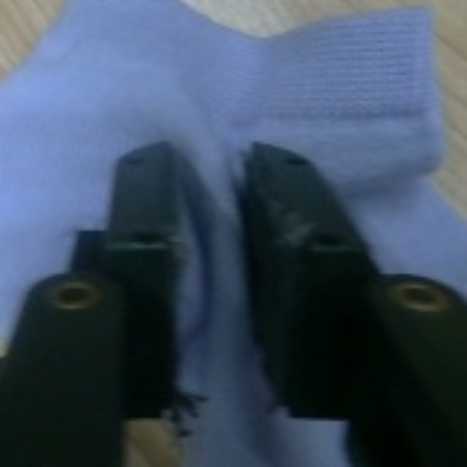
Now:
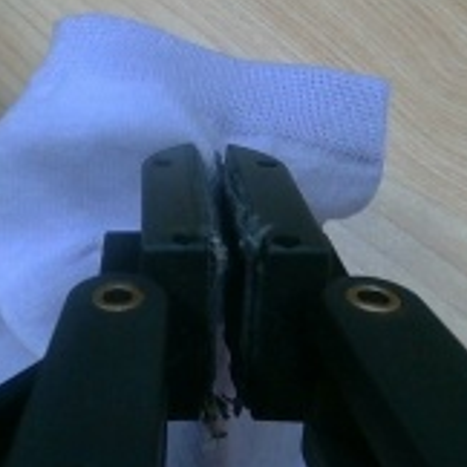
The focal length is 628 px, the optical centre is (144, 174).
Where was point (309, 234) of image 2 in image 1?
on the gripper
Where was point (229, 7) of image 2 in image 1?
out of view
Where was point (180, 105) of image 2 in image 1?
moved
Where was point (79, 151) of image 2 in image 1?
moved
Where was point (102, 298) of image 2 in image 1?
on the gripper
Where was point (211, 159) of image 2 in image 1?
moved
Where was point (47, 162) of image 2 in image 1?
moved
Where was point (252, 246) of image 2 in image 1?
on the gripper
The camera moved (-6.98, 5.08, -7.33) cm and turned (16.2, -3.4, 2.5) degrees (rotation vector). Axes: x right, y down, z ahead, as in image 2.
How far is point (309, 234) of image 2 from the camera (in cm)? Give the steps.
In image 1: it moves with the camera, so can't triangulate
Depth by eye ≈ 7.6 cm
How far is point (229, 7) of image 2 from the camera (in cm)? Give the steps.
In image 1: out of view, so can't triangulate
Depth by eye ≈ 21.0 cm
